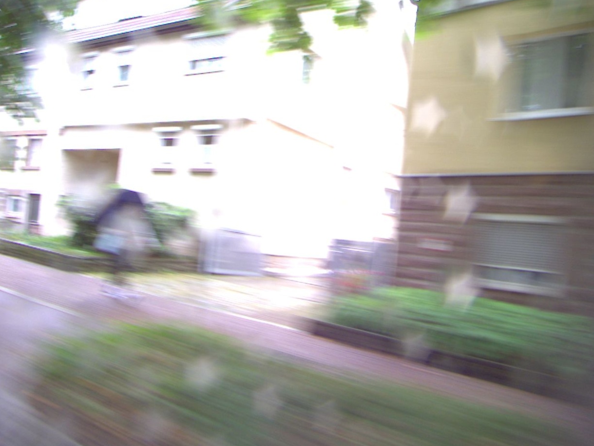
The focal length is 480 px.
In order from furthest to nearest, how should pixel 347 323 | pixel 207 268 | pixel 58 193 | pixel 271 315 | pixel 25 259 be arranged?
pixel 58 193
pixel 207 268
pixel 25 259
pixel 271 315
pixel 347 323

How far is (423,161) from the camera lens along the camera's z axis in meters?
8.63

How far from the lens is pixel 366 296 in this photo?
806cm

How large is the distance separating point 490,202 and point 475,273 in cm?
116

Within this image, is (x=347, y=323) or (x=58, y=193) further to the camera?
(x=58, y=193)

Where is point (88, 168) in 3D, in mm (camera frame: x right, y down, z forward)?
(-7651, -1929, 18208)

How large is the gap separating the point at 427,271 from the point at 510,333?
9.09 feet

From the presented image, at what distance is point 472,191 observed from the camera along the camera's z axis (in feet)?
26.3

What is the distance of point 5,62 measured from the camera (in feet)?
29.9

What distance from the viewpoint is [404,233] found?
8.77 m

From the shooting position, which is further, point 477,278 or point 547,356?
point 477,278

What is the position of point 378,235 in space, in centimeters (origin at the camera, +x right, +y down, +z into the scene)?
(320, 50, 1868)

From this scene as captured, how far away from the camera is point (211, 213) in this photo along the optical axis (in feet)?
44.6

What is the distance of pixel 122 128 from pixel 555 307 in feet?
44.9

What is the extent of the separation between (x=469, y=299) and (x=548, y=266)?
1.58 m

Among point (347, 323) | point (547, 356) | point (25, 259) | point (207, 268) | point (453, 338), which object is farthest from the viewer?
point (207, 268)

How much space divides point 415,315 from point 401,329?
0.34 metres

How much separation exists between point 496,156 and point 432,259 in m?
1.98

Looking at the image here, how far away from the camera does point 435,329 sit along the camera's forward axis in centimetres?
599

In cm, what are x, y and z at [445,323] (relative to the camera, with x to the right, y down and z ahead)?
(191, 123, 602)

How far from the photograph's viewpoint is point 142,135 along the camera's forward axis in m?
15.4

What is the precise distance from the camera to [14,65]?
31.1ft

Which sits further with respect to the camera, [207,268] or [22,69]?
[207,268]
